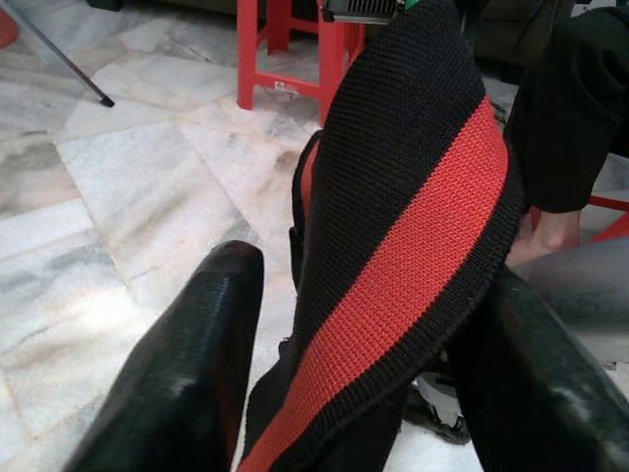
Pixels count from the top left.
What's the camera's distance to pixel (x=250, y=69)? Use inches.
45.6 in.
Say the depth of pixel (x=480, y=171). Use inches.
2.6 in.
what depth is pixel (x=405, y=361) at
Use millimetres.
63 mm.
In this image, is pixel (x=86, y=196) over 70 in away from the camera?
No.
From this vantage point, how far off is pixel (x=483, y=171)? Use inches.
2.7 in.
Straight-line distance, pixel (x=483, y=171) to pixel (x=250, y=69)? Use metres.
1.211 m.
